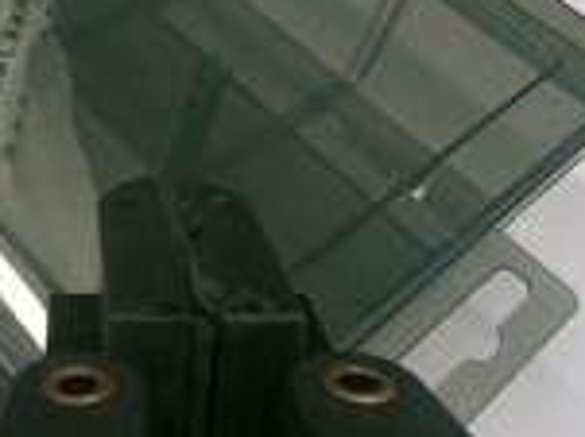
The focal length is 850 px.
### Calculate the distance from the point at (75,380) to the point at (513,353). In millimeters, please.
Around 85 mm

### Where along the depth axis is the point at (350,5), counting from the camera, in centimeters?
Around 20.5 cm

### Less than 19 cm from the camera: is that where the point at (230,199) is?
Yes

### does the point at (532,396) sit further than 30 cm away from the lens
No

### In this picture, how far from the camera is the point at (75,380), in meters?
Around 0.072 m

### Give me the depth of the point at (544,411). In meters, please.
Around 0.180 m

